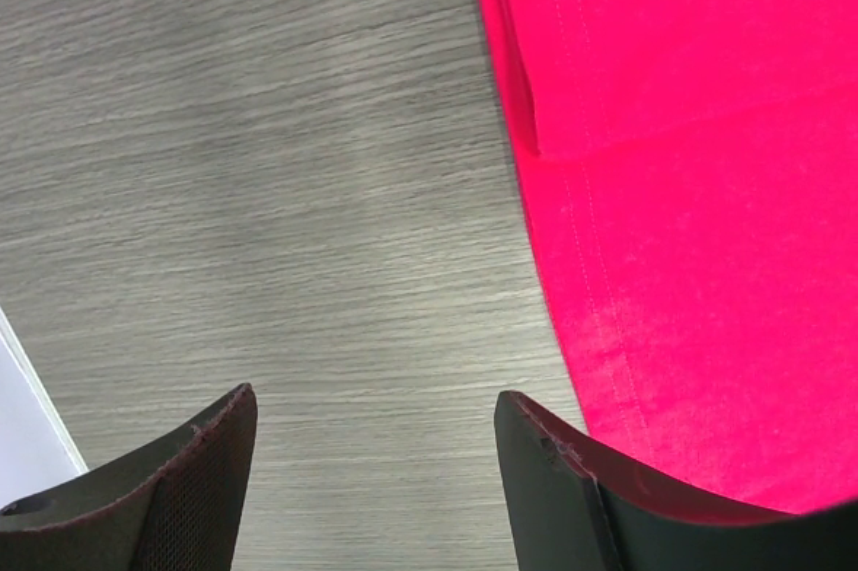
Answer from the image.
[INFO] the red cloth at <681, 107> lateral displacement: Right: 10 cm.
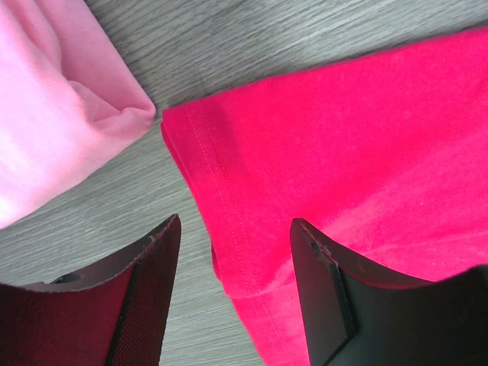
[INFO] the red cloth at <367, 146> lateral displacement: Right: 7 cm.
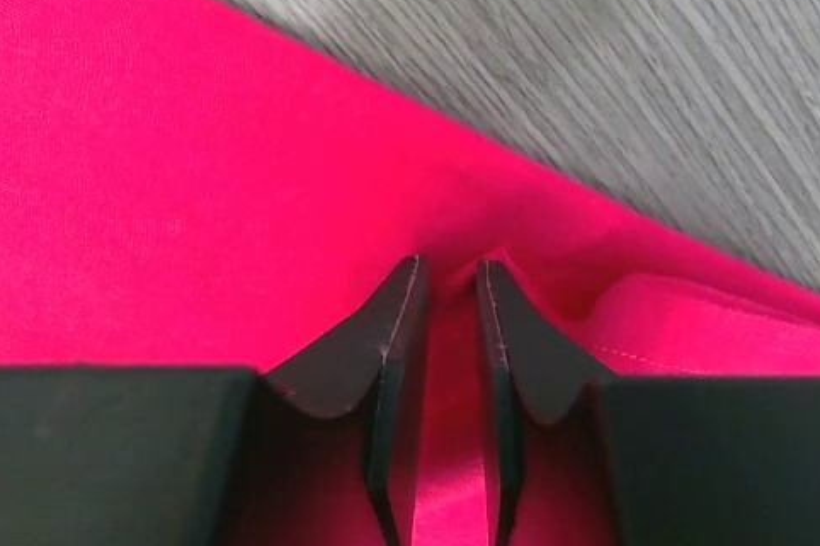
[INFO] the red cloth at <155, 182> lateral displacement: Left: 6 cm.
